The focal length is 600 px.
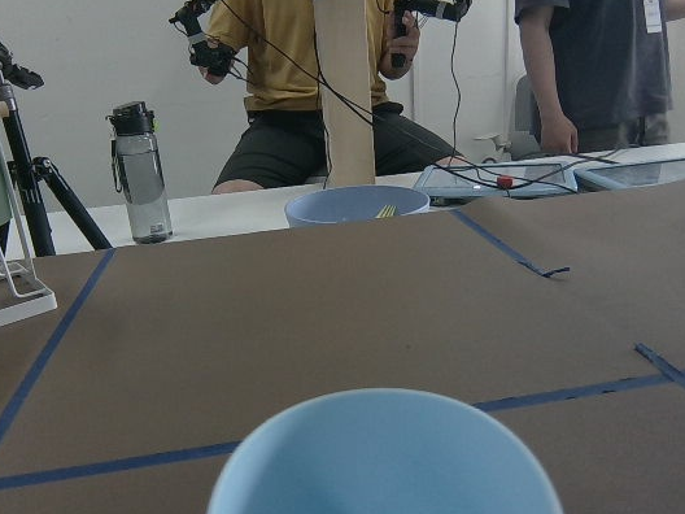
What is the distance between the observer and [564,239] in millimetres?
603

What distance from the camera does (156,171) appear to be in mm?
1004

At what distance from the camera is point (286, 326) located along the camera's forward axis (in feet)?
1.52

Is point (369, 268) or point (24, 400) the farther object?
point (369, 268)

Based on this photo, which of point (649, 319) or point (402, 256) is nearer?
point (649, 319)

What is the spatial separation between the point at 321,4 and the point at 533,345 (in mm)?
979

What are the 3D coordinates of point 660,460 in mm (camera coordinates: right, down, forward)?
(155, 99, 293)

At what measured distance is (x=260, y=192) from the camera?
1345 mm

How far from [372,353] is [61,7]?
2.29 meters

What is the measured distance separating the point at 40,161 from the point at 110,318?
1.314 ft

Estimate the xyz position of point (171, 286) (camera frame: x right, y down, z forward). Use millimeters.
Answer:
(-159, 27, 560)

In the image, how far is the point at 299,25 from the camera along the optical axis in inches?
64.21

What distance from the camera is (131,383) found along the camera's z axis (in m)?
0.40

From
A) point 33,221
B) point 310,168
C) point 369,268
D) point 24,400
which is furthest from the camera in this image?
point 310,168

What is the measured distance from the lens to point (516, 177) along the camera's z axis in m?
1.12

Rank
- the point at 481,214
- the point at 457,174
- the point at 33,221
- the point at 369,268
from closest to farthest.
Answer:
the point at 369,268, the point at 481,214, the point at 33,221, the point at 457,174

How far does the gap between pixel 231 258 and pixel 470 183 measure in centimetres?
65.3

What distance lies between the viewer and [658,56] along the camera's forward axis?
1.63 m

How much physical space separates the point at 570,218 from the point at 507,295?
22.1 centimetres

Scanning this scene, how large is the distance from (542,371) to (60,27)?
7.767ft

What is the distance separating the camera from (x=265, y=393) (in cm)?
37.5

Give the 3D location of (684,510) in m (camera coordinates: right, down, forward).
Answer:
(0.148, 0.110, 0.261)

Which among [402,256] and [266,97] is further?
[266,97]
